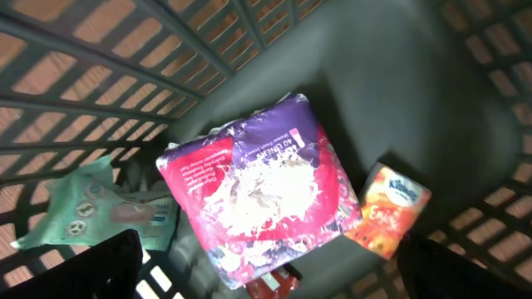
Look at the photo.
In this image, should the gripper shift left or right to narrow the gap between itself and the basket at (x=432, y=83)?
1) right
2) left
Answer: 1)
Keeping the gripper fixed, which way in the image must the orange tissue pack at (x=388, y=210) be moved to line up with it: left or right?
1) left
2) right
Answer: 1)
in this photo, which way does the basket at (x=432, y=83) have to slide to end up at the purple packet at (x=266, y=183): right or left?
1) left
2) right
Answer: 1)
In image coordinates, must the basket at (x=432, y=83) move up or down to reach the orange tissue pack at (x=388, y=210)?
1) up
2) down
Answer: 2)
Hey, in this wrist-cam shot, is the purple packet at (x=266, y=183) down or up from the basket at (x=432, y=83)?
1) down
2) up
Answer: 1)
